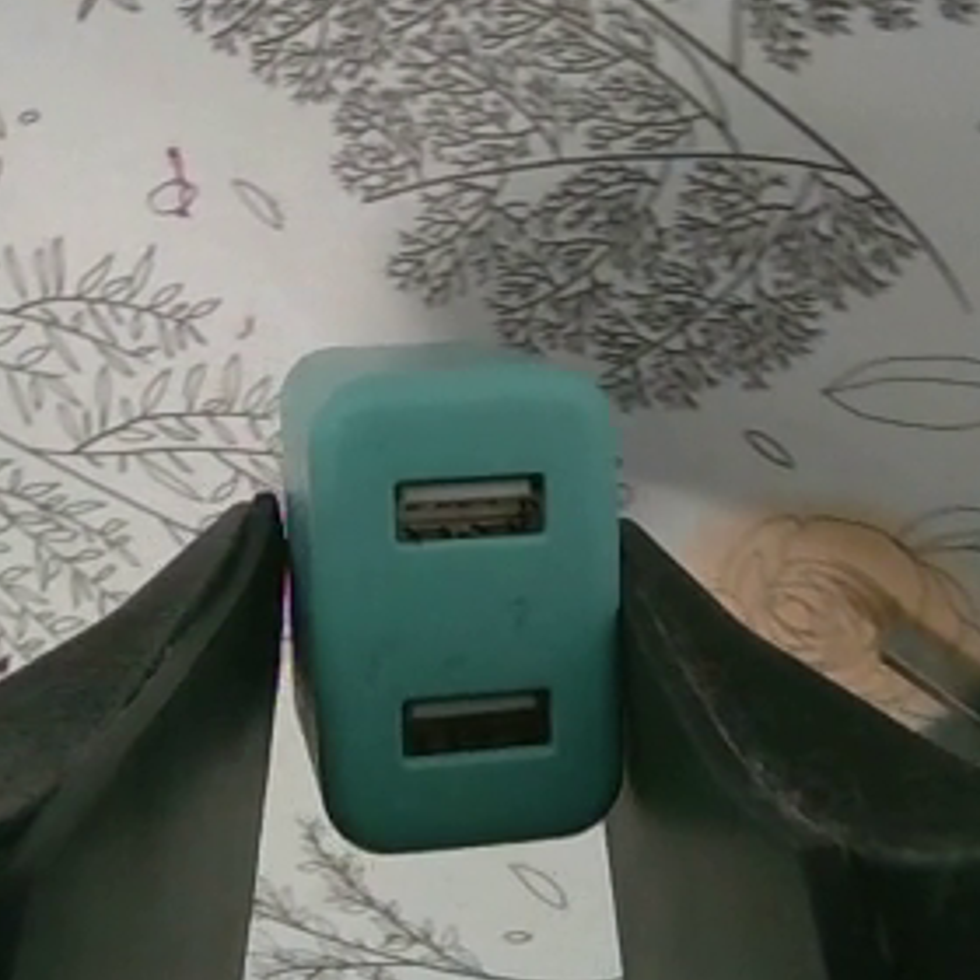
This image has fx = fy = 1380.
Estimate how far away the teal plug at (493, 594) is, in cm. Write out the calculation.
Physical size ≈ 2.7 cm
Edges: (291, 604), (616, 588)
Size in the image = √((616 − 291)² + (604 − 588)²) = 325 px
Distance = focal length × physical size ÷ size in the image = 1380 × 2.7 ÷ 325 = 11.5 cm
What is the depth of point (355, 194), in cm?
16.1
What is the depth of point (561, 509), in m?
0.114
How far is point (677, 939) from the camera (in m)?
0.087
